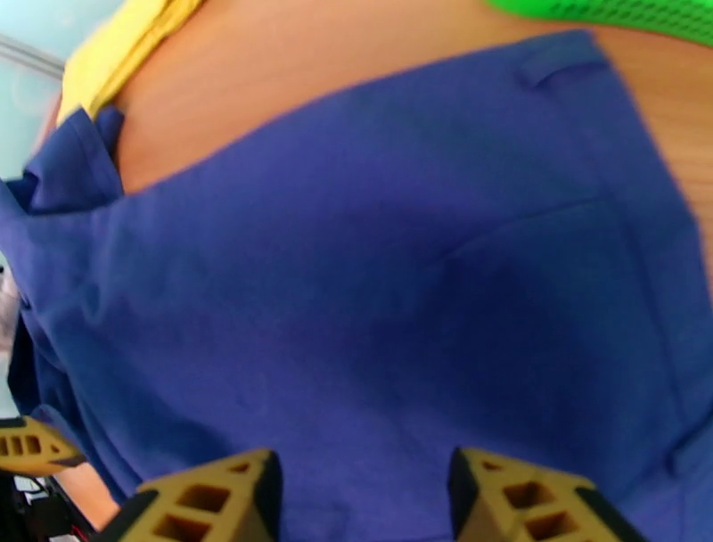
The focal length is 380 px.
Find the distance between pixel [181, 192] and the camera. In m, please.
0.191 m
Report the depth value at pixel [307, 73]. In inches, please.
7.3 in
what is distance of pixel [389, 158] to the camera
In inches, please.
5.8 in
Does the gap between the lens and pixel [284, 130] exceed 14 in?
No
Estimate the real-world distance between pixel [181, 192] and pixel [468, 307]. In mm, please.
165 mm
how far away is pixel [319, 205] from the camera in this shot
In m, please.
0.159 m
